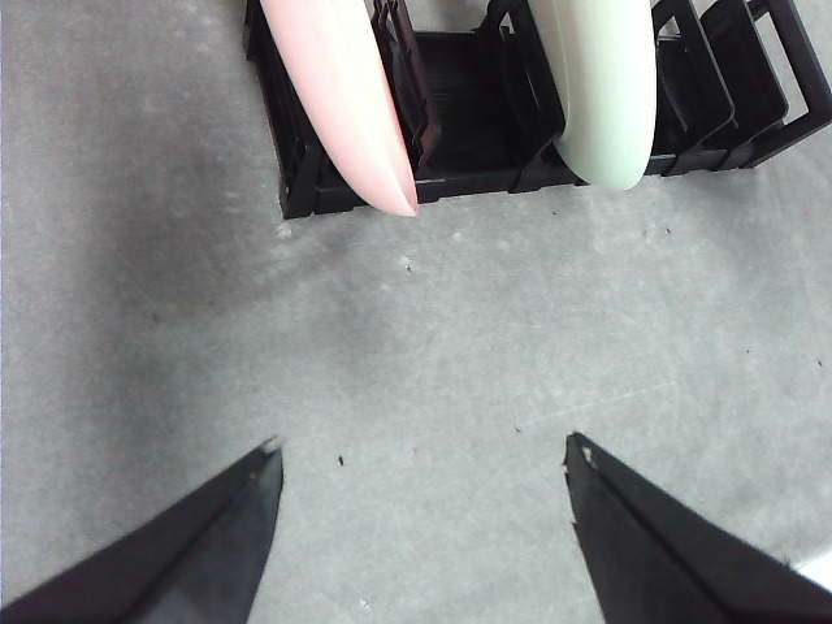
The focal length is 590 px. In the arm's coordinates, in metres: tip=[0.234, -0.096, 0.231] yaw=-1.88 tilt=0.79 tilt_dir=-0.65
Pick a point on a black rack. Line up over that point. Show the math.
Black rack: at (475, 94)
Spot straight below the gripper: (301, 510)
Offset right in the picture ≈ 0.096 m
Offset up in the picture ≈ 0.275 m
Picture right, in the arm's axes = (cos(yaw), sin(yaw)) = (cos(-1.88), sin(-1.88)) = (-0.304, -0.953)
Picture up, in the arm's axes = (-sin(yaw), cos(yaw)) = (0.953, -0.304)
Move = offset right * picture right + offset up * picture up = 0.096 * (-0.304, -0.953) + 0.275 * (0.953, -0.304) = (0.233, -0.175) m
New position = tip + move = (0.234, -0.096) + (0.233, -0.175) = (0.467, -0.271) m
Distance to move = sqrt(0.233^2 + (-0.175)^2) = 0.291 m
Lined up already (within 0.02 m)? 0.291 >= 0.02, so no
